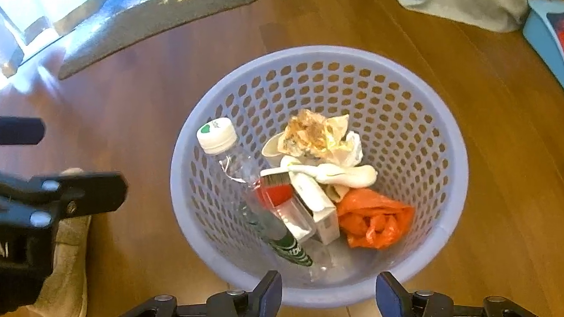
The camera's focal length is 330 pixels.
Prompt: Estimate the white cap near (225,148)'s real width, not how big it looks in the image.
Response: 3.4 cm

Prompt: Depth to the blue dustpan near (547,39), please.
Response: 52.2 cm

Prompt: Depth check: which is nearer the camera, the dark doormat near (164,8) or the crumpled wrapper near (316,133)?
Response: the crumpled wrapper

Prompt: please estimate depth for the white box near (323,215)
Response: 32.6 cm

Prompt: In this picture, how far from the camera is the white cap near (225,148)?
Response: 26.7 cm

